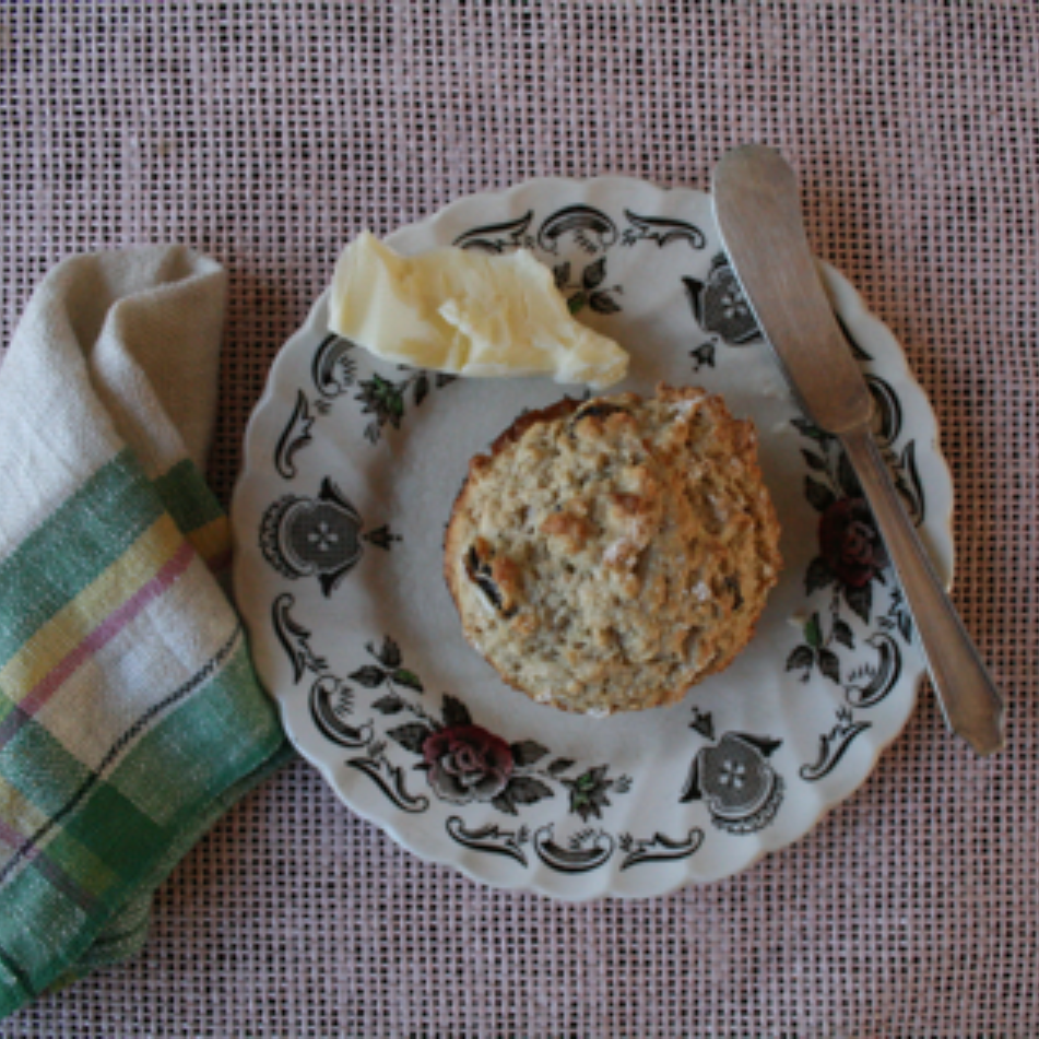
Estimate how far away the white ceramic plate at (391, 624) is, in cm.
42.4
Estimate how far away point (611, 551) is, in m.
0.395
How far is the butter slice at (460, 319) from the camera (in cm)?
41.0
